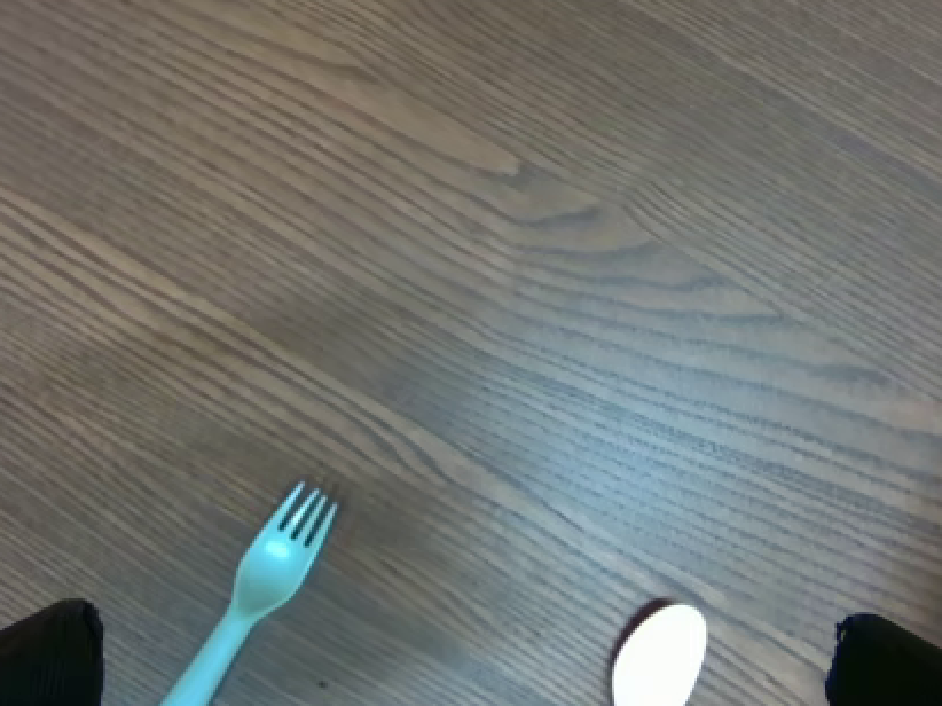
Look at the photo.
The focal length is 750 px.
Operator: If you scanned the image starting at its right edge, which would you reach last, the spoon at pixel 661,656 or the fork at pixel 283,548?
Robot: the fork
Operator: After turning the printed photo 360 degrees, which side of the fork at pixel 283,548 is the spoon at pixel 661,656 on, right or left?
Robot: right
